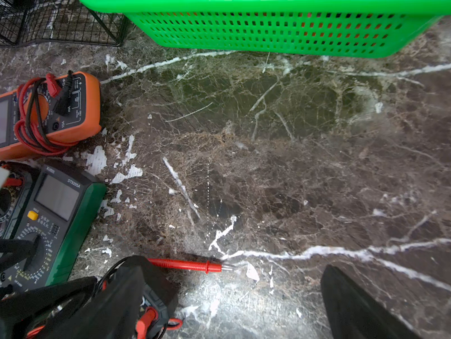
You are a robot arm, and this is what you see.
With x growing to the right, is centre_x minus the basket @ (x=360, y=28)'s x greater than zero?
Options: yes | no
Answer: no
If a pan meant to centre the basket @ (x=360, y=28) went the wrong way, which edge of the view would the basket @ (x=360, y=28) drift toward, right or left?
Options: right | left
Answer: right
